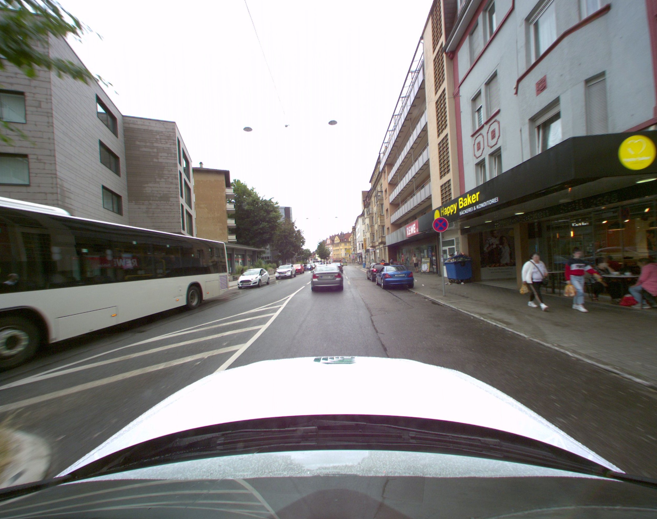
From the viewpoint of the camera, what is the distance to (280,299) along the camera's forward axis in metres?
10.9

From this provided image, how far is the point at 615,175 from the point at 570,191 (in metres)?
1.45

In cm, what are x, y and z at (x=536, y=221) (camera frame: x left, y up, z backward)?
(-822, 147, -991)

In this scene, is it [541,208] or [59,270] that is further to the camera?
[541,208]

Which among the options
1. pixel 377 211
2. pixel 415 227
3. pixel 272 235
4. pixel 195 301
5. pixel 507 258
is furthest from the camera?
pixel 272 235

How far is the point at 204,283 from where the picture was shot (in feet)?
36.3

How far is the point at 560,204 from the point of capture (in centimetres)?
779

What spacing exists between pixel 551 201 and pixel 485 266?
6872 mm

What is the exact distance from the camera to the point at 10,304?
4.50 metres

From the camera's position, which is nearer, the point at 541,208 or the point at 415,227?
the point at 541,208

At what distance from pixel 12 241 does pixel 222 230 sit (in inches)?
1535

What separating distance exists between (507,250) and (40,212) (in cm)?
1780

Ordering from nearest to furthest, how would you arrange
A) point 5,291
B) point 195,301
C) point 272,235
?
point 5,291 → point 195,301 → point 272,235

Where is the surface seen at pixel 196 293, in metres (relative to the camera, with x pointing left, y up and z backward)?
(5.64, -1.44, -10.82)

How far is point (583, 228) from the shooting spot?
10136mm

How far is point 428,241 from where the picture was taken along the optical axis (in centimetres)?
2282

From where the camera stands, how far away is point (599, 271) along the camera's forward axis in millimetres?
7051

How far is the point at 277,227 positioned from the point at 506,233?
160 ft

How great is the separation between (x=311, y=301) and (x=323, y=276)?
296 cm

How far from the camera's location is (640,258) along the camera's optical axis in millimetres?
6097

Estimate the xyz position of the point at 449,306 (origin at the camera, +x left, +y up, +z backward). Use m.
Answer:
(-3.99, -1.53, -8.26)

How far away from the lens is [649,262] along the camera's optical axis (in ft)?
19.6

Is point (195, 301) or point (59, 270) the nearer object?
point (59, 270)
